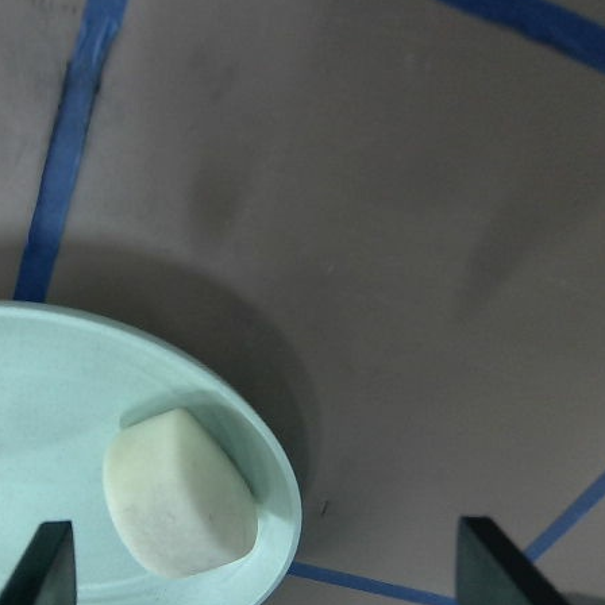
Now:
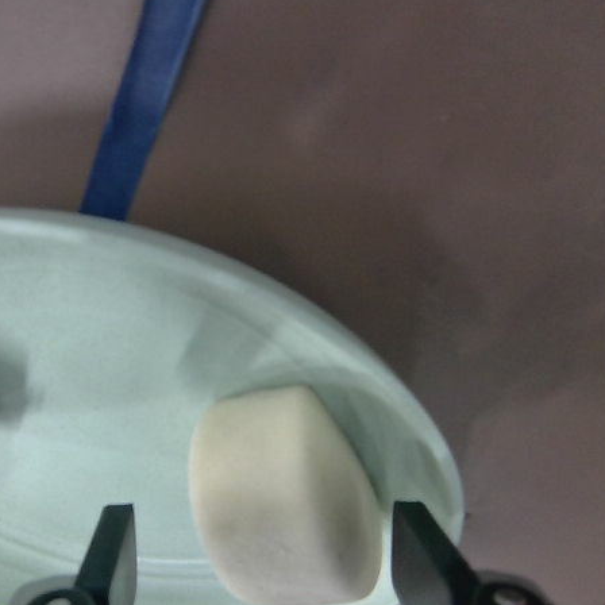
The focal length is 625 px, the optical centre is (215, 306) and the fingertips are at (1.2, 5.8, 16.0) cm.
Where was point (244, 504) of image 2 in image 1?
[141, 490]
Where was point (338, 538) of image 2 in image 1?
[208, 504]
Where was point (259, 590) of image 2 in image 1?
[161, 556]
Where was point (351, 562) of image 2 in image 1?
[221, 522]
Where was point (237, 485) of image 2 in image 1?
[135, 478]
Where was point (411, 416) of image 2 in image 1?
[250, 418]
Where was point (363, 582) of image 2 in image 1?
[235, 539]
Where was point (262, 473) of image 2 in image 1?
[152, 466]
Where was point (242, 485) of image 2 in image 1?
[139, 477]
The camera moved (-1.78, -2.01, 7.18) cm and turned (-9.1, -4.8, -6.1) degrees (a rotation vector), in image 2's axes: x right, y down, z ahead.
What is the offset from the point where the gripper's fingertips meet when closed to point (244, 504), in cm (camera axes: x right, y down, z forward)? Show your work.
Same point in image 1: (141, 490)
Lens distortion: small
Corrected for the turn = (141, 490) rotated by (9.1, 4.8, 6.1) degrees = (182, 380)
Shift in y = 380 - 504 = -124 px
Pixels from centre = 380 - 306 = 74 px
Depth = (focal length * move down - pixels from centre * move ahead) / shift = (625 * (-2.01) - 74 * 7.18) / (-124) = (-1256.25 - 531.32) / (-124) = -1787.57 / (-124) = 14.4 cm
Right of the camera = (x - centre x) * depth / focal length = (244 - 215) * 14.4 / 625 = 0.7 cm
Down from the camera = (y - centre y) * depth / focal length = (504 - 306) * 14.4 / 625 = 4.6 cm
From the fingertips = (right, down, depth) - fingertips = (0.7, 4.6, 14.4) - (1.2, 5.8, 16.0) = (-0.5, -1.2, -1.6) cm
Would closing now pinch that exact spot? maybe
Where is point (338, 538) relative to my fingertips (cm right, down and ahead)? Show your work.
Same point in image 1: (208, 504)
Lens distortion: small
Corrected for the turn = (208, 504) rotated by (9.1, 4.8, 6.1) degrees = (245, 400)
Shift in y = 400 - 538 = -138 px
Pixels from centre = 400 - 306 = 94 px
Depth = (focal length * move down - pixels from centre * move ahead) / shift = (625 * (-2.01) - 94 * 7.18) / (-138) = (-1256.25 - 674.92) / (-138) = -1931.17 / (-138) = 14.0 cm
Right of the camera = (x - centre x) * depth / focal length = (338 - 215) * 14.0 / 625 = 2.8 cm
Down from the camera = (y - centre y) * depth / focal length = (538 - 306) * 14.0 / 625 = 5.2 cm
From the fingertips = (right, down, depth) - fingertips = (2.8, 5.2, 14.0) - (1.2, 5.8, 16.0) = (1.6, -0.6, -2.0) cm
Would closing now pinch that exact spot? yes
